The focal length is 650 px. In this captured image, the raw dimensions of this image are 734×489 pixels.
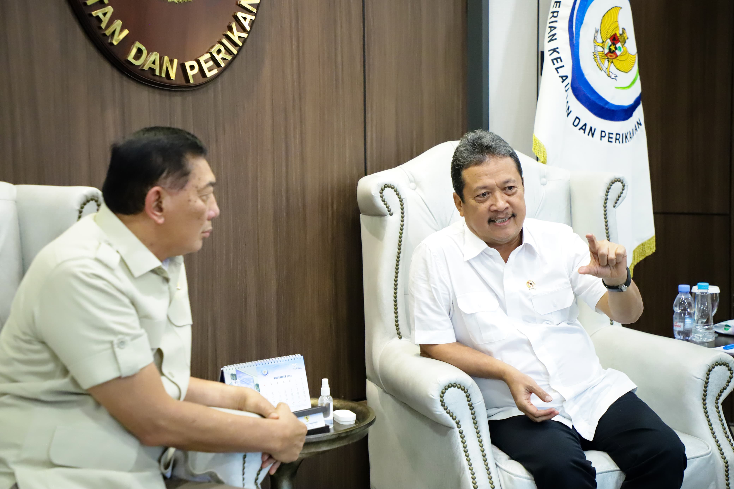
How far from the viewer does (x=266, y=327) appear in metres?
2.40

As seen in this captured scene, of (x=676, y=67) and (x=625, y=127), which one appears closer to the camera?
(x=625, y=127)

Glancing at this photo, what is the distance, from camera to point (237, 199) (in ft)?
7.52

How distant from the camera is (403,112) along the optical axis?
2697 mm

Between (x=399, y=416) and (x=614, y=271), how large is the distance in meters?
0.81

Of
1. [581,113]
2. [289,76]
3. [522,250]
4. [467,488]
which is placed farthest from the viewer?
[581,113]

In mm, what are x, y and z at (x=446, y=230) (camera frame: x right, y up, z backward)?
(257, 46, -2105)

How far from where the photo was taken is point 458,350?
1911 millimetres

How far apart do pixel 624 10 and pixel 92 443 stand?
2.86 metres

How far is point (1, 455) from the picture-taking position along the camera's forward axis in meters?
1.17

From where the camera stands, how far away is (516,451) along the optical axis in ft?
5.73

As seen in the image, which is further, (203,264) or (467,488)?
(203,264)

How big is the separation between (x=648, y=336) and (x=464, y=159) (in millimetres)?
881

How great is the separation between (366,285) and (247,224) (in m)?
0.48

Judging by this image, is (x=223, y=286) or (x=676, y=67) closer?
(x=223, y=286)

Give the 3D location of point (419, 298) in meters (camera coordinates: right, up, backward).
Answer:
(0.16, -0.16, -1.96)

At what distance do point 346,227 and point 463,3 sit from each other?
1142mm

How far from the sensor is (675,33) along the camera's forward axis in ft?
11.6

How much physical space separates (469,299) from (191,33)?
4.08ft

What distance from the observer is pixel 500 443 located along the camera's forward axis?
182cm

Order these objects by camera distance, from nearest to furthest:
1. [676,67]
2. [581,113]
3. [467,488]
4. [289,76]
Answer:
[467,488] → [289,76] → [581,113] → [676,67]

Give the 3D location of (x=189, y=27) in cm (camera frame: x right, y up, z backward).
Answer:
(-58, 71, -213)

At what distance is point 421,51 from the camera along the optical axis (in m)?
2.73
